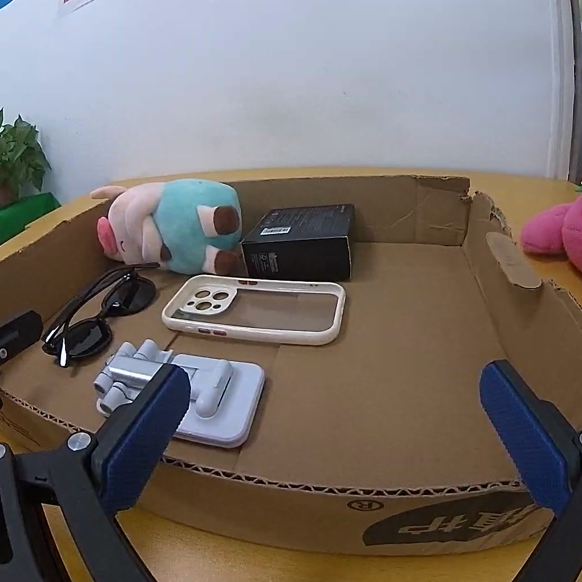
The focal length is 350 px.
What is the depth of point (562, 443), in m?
0.06
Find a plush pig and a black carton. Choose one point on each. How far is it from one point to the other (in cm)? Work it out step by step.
Plush pig: pixel (182, 225), depth: about 30.6 cm
Black carton: pixel (299, 243), depth: about 31.3 cm
Gap in the image plane: about 11.3 cm
Depth gap = 31.3 - 30.6 = 0.7 cm
Straight-line distance = sqrt(gap in the image plane^2 + depth gap^2) = sqrt(11.3^2 + 0.7^2) = 11.3 cm
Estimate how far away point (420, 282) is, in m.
0.32
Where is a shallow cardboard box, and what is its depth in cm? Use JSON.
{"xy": [372, 449], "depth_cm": 16.8}
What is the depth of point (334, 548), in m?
0.11
